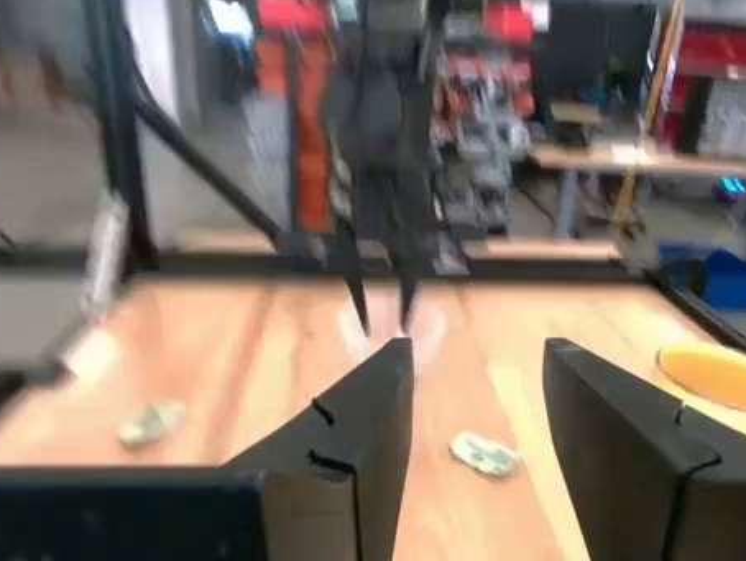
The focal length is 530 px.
left or right for the cup @ (723,382) Answer: Relative to the gripper, the cup @ (723,382) is on the right.
How far must you still advance to be level with the cup @ (723,382)? Answer: Only counting the approach direction, the cup @ (723,382) is forward of the fingertip plane by 246 mm.
How far above or below the gripper's pointing line is the cup @ (723,382) in the wrist camera image? Answer: In the tool frame, the up-or-down offset from the tool line to the cup @ (723,382) is 164 mm down.
